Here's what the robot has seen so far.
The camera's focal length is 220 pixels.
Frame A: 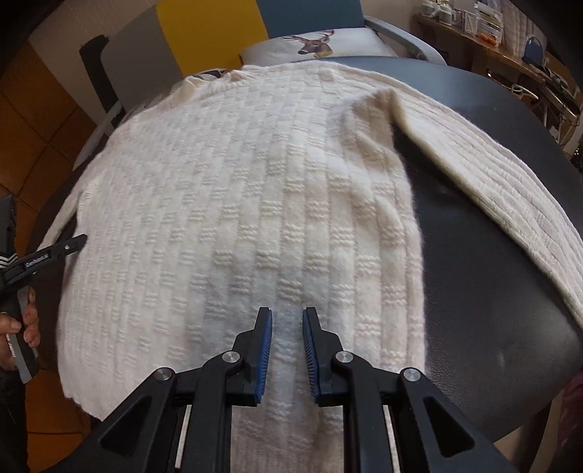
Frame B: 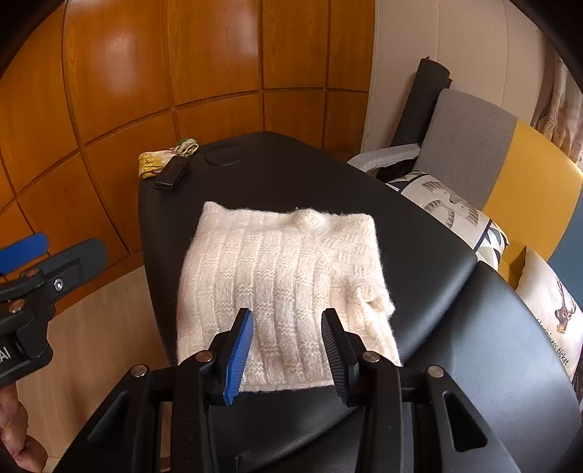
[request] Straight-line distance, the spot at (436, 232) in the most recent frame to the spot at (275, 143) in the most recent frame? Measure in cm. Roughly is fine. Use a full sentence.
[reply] Taking depth into account, the spot at (436, 232) in the most recent frame and the spot at (275, 143) in the most recent frame are 56 centimeters apart.
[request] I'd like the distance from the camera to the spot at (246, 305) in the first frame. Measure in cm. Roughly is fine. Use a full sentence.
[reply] The estimated depth of the spot at (246, 305) in the first frame from the camera is 14 centimeters.
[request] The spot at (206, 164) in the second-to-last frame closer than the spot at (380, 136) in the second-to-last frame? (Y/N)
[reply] N
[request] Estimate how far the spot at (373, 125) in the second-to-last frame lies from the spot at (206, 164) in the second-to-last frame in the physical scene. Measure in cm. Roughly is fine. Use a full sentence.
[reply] A string stretched from the spot at (206, 164) in the second-to-last frame to the spot at (373, 125) in the second-to-last frame would measure 16 centimeters.
